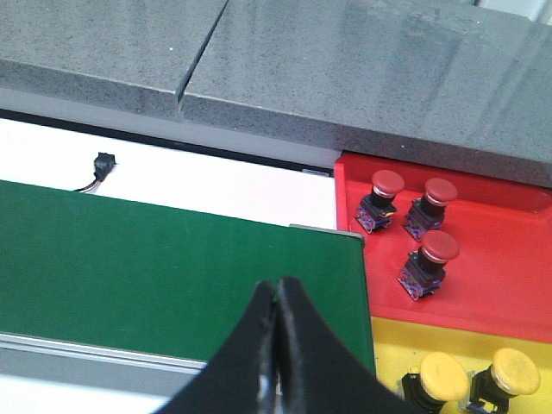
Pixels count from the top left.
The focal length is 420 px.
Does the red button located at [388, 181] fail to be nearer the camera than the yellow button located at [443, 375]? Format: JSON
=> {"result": "yes"}
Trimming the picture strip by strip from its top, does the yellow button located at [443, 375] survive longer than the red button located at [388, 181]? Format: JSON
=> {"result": "yes"}
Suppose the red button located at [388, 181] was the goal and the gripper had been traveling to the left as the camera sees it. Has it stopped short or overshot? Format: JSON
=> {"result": "overshot"}
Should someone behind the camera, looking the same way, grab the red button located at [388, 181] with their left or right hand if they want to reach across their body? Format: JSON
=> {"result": "left"}
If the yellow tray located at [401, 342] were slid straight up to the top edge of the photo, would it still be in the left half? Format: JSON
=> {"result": "no"}
